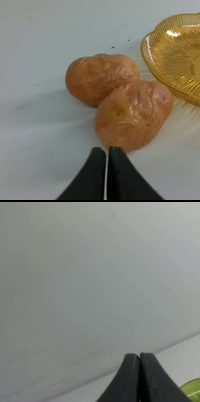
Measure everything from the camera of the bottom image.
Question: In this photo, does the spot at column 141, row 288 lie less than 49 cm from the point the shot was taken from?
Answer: no

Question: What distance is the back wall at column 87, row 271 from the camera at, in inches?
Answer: 24.2 in

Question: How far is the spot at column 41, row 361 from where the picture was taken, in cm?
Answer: 69.7 cm

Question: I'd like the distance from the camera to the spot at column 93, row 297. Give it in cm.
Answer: 64.4 cm

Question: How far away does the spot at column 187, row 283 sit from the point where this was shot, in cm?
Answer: 65.4 cm

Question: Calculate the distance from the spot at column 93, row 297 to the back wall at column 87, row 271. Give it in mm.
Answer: 70 mm

